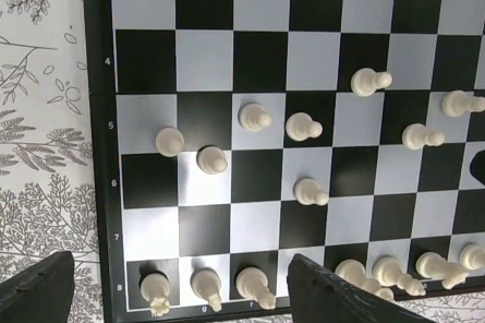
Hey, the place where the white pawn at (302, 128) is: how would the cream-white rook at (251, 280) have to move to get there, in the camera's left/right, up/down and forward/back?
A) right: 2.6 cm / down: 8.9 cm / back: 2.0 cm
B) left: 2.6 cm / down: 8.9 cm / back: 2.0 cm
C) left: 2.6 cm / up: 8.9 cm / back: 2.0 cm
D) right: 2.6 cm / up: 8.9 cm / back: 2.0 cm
D
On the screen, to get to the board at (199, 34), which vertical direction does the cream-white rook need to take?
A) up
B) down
A
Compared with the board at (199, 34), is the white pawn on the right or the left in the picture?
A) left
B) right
B
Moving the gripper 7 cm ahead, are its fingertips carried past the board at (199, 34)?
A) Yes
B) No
B
